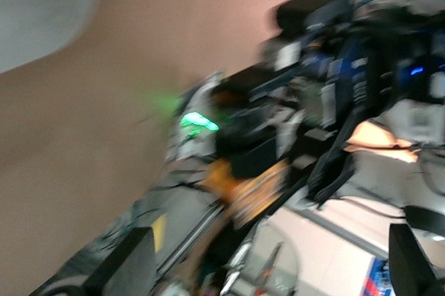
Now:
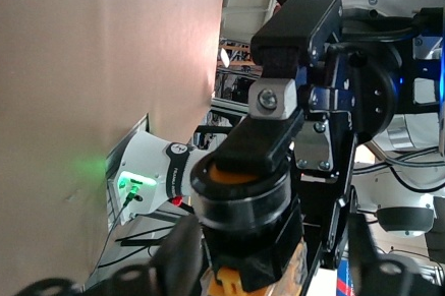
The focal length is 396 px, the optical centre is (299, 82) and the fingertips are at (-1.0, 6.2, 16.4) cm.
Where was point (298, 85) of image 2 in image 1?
[300, 50]
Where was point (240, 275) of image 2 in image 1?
[231, 164]
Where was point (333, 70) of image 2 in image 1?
[342, 46]
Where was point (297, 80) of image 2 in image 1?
[300, 45]
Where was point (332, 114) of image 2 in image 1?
[337, 84]
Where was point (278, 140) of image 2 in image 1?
[263, 82]
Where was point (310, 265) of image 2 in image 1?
[290, 186]
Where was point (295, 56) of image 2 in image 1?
[296, 24]
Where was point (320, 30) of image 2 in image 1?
[326, 9]
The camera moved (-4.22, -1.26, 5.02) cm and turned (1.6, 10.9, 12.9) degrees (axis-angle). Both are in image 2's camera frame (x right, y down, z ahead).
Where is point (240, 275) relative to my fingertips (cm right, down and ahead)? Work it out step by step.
Same point in image 1: (231, 164)
Lens distortion: small
Without the rotation = (231, 164) rotated by (-1.6, -10.9, -12.9) degrees = (173, 202)
Shift in y = 202 - 275 = -73 px
Pixels from centre = 202 - 82 = 120 px
Depth = (focal length · move down - pixels from centre · move ahead) / shift = (396 · (-1.26) - 120 · 5.02) / (-73) = (-498.96 - 602.4) / (-73) = -1101.36 / (-73) = 15.1 cm
Right of the camera = (x - centre x) · depth / focal length = (240 - 299) · 15.1 / 396 = -2.2 cm
Down from the camera = (y - centre y) · depth / focal length = (275 - 82) · 15.1 / 396 = 7.4 cm
Offset = (right, down, depth) - fingertips = (-2.2, 7.4, 15.1) - (-1.0, 6.2, 16.4) = (-1.2, 1.2, -1.3) cm
Is that point where the fingertips would close? maybe
